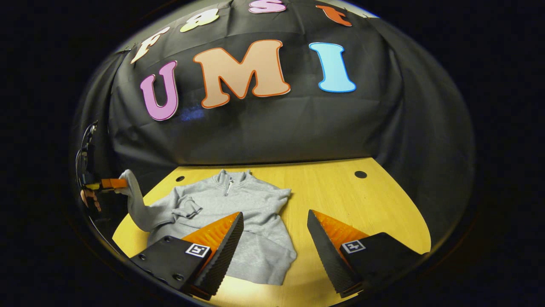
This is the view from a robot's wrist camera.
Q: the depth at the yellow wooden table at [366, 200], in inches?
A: about 14.3in
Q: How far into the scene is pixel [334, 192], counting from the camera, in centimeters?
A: about 43.7cm
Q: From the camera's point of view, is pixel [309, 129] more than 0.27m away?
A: yes
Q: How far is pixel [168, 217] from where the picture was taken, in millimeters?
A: about 347mm
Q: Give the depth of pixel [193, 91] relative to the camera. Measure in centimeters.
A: about 47.9cm
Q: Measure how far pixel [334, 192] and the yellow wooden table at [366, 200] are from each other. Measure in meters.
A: about 0.124m
